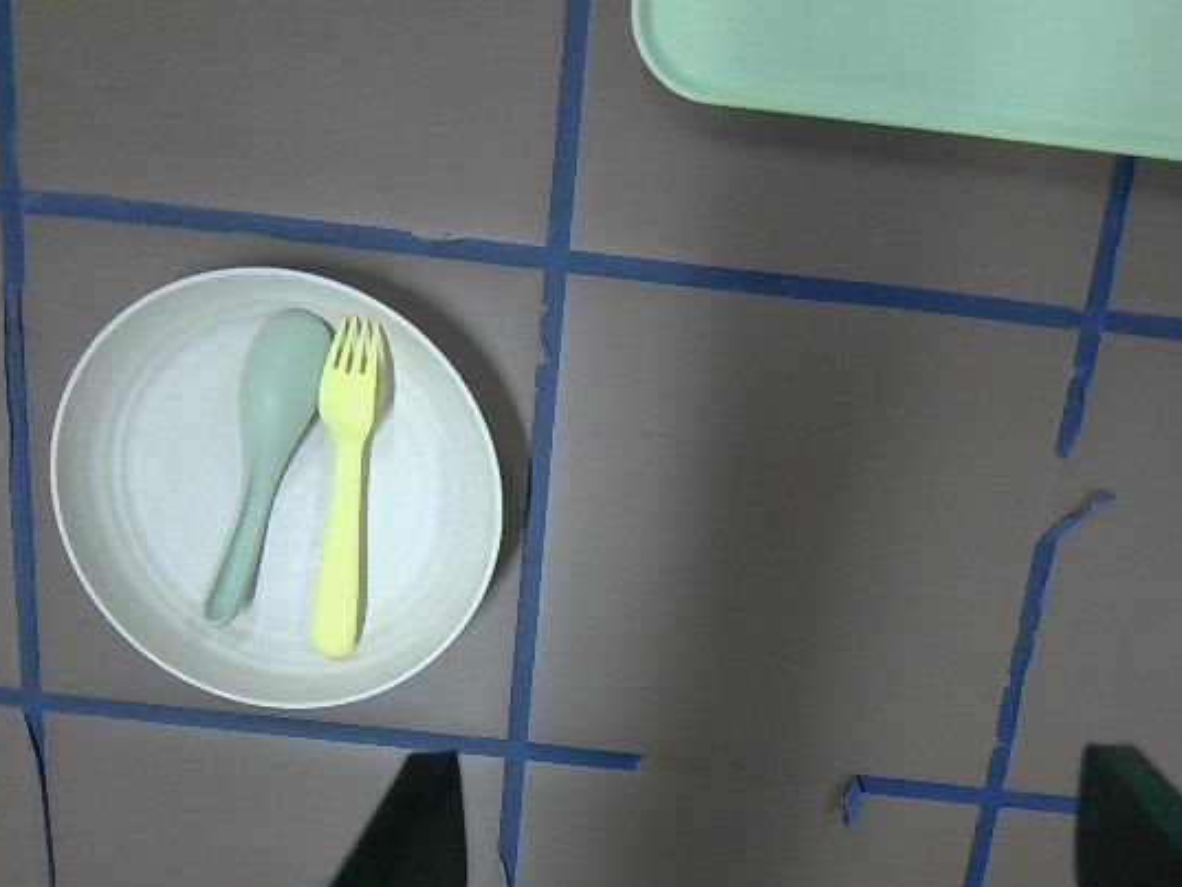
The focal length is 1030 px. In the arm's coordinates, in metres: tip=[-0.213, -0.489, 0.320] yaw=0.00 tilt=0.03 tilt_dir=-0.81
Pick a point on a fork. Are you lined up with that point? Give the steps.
Fork: at (351, 373)
Spot straight below the gripper: (720, 451)
Gap right in the image ≈ -0.158 m
Gap up in the image ≈ 0.040 m
Image right, in the arm's axes = (cos(yaw), sin(yaw)) = (cos(0.00), sin(0.00)) = (1.000, 0.000)
Image up, in the arm's axes = (-sin(yaw), cos(yaw)) = (0.000, 1.000)
Move = gap right * image right + gap up * image up = -0.158 * (1.000, 0.000) + 0.040 * (0.000, 1.000) = (-0.158, 0.040) m
Target = tip + move = (-0.213, -0.489) + (-0.158, 0.040) = (-0.371, -0.449) m
Distance to move = sqrt((-0.158)^2 + 0.040^2) = 0.163 m
Lined up (within 0.02 m)? 0.163 >= 0.02, so no
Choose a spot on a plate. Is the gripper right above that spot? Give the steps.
Plate: at (144, 450)
Spot straight below the gripper: (720, 451)
Gap right in the image ≈ -0.262 m
Gap up in the image ≈ 0.005 m
Image right, in the arm's axes = (cos(yaw), sin(yaw)) = (cos(0.00), sin(0.00)) = (1.000, 0.000)
Image up, in the arm's axes = (-sin(yaw), cos(yaw)) = (0.000, 1.000)
Move = gap right * image right + gap up * image up = -0.262 * (1.000, 0.000) + 0.005 * (0.000, 1.000) = (-0.262, 0.005) m
Target = tip + move = (-0.213, -0.489) + (-0.262, 0.005) = (-0.475, -0.484) m
Distance to move = sqrt((-0.262)^2 + 0.005^2) = 0.262 m
Lined up (within 0.02 m)? 0.262 >= 0.02, so no
